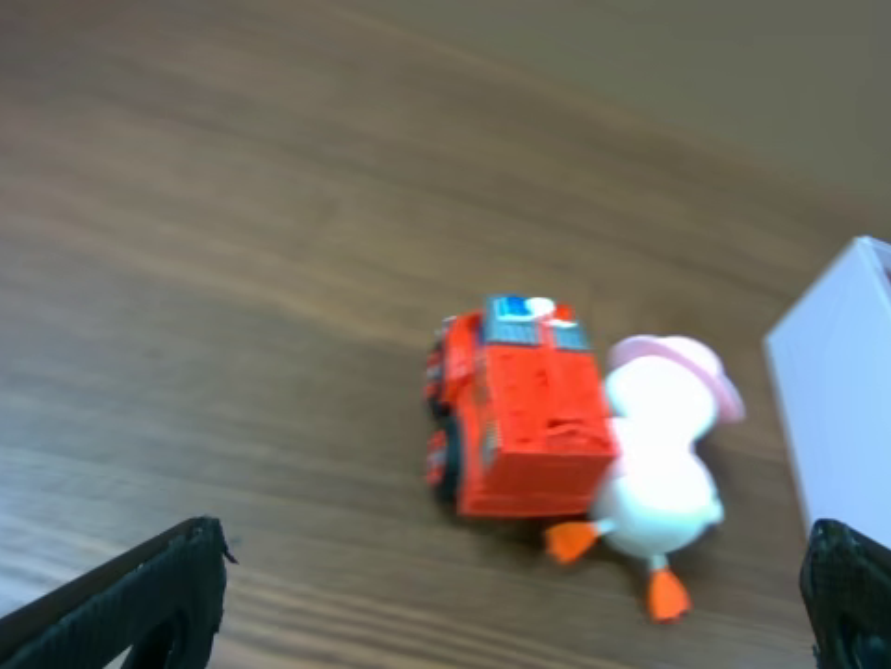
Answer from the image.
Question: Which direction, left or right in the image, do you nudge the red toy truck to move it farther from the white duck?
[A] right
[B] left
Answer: B

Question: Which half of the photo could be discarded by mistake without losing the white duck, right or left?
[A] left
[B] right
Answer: A

